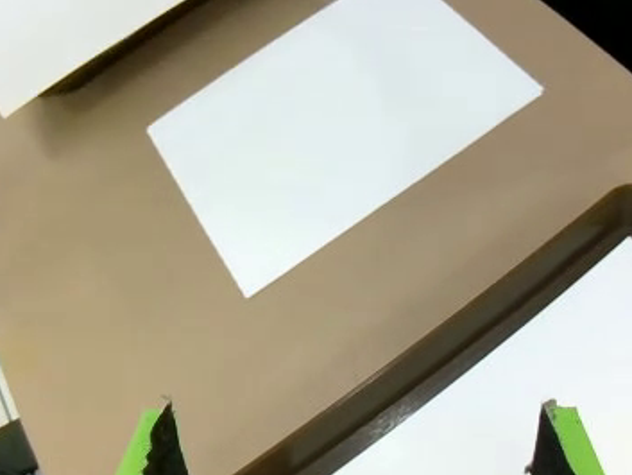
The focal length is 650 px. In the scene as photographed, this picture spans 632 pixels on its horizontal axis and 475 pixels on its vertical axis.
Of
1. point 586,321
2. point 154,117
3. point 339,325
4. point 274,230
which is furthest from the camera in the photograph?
point 154,117

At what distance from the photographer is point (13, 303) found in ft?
1.832

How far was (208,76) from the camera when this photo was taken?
1.988 ft

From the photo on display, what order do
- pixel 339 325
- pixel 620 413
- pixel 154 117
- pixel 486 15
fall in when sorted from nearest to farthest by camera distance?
pixel 620 413, pixel 339 325, pixel 486 15, pixel 154 117

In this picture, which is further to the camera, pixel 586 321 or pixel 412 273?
pixel 412 273

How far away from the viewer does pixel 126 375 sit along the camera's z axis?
0.499 meters

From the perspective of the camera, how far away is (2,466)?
638 millimetres

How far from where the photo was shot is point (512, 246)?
0.463 m

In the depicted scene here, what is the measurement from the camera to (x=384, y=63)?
1.837ft

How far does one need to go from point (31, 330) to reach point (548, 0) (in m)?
0.685

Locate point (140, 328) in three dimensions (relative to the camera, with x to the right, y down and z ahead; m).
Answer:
(-0.144, 0.074, 0.514)

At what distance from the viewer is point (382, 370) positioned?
16.80 inches

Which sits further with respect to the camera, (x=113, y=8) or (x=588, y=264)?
(x=113, y=8)

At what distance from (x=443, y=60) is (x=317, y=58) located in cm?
11.6

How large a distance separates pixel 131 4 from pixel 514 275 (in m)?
0.391

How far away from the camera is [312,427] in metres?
0.422

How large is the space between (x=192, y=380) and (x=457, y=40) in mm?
368

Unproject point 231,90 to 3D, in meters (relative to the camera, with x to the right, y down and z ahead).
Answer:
(-0.079, -0.137, 0.590)

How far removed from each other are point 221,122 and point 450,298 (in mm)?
264

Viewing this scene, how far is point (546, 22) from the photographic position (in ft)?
1.766

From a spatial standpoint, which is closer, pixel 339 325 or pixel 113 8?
pixel 339 325

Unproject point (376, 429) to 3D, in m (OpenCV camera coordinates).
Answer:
(0.041, 0.131, 0.428)

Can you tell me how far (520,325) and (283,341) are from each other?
6.80 inches
